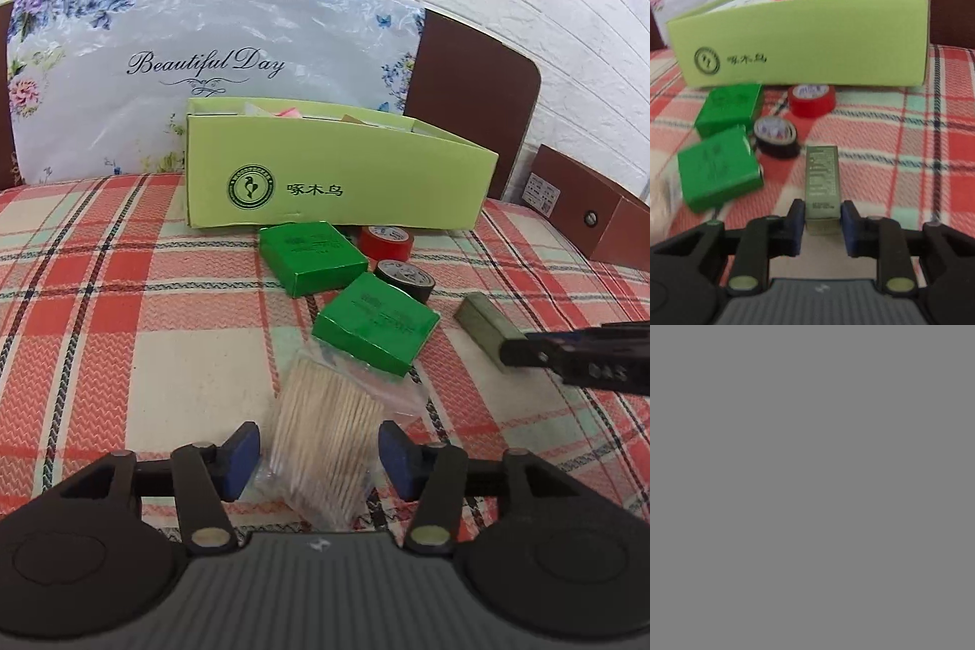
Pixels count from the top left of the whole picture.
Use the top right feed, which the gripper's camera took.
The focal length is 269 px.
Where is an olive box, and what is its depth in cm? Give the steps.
Pixel: (822, 181)
Edge pixels: (805, 190), (839, 189)
Size in pixels = √((839 − 805)² + (190 − 189)²) = 34 px
Actual size ≈ 1.8 cm
Depth = focal length × actual size / size in pixels = 269 × 1.8 / 34 = 14.2 cm
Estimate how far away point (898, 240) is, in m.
0.079
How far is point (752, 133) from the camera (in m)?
0.239
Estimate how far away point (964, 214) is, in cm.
16.3
